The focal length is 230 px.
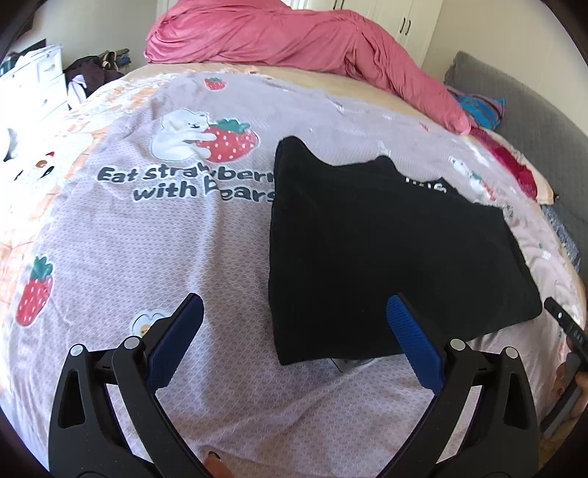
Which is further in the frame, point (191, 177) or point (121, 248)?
point (191, 177)

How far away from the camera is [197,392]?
10.0 centimetres

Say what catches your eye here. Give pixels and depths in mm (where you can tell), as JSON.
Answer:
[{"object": "black garment", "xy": [386, 239], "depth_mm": 200}, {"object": "crumpled pink duvet", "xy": [294, 33]}, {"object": "pink strawberry-print bedsheet", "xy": [146, 239], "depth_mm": 161}]

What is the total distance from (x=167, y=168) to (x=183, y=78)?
1.248 feet

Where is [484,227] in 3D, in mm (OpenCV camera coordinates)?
(305, -11, 266)

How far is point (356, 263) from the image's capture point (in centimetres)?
17.4

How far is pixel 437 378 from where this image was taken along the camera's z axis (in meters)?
0.053

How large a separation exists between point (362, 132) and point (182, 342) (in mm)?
411

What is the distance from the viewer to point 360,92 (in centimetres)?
69.4

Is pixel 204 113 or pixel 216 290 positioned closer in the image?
pixel 216 290

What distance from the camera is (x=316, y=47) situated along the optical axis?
0.749m

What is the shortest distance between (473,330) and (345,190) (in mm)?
202

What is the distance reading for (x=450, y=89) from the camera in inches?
44.60

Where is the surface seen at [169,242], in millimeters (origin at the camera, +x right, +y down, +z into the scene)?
(-101, 6, 165)

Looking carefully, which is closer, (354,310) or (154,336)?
(154,336)

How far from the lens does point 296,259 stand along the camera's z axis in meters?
0.157

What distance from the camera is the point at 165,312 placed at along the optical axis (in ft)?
0.425

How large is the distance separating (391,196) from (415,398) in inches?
8.48
